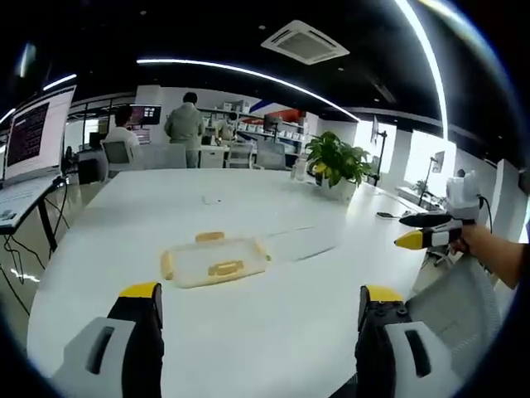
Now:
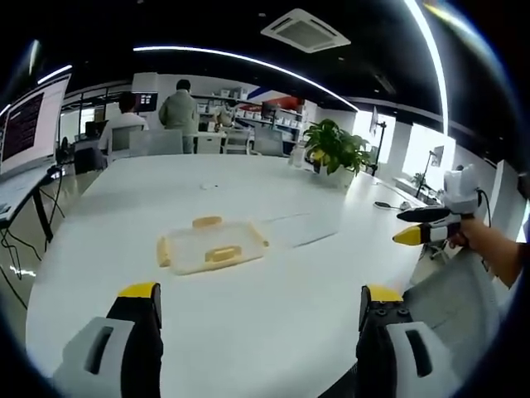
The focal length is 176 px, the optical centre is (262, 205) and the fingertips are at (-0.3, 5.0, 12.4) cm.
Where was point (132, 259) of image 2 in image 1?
[136, 272]
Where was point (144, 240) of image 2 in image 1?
[148, 254]
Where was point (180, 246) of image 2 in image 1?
[183, 260]
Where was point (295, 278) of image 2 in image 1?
[296, 291]
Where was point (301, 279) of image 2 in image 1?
[303, 292]
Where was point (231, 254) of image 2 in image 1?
[234, 268]
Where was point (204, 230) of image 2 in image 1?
[207, 244]
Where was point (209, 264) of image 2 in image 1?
[213, 277]
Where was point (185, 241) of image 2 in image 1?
[188, 255]
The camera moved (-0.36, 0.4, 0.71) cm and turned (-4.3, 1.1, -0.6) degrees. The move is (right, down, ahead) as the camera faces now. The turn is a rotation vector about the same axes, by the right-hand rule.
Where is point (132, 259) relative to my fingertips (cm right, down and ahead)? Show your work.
Match in image 1: (136, 272)
Lens distortion: too large to triangulate
Depth by eye ≈ 22.5 cm
Right of the camera ≈ -21.8 cm
Down from the camera ≈ 9.2 cm
Offset = (right, down, depth) - fingertips = (-21.8, 9.2, 22.5) - (-0.3, 5.0, 12.4) = (-21.5, 4.2, 10.1) cm
Between the fingers? no
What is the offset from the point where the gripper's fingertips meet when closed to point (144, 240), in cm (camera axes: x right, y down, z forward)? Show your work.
Match in image 1: (148, 254)
Lens distortion: too large to triangulate
Depth by eye ≈ 27.5 cm
Right of the camera ≈ -22.5 cm
Down from the camera ≈ 6.8 cm
Offset = (right, down, depth) - fingertips = (-22.5, 6.8, 27.5) - (-0.3, 5.0, 12.4) = (-22.2, 1.8, 15.1) cm
Between the fingers? no
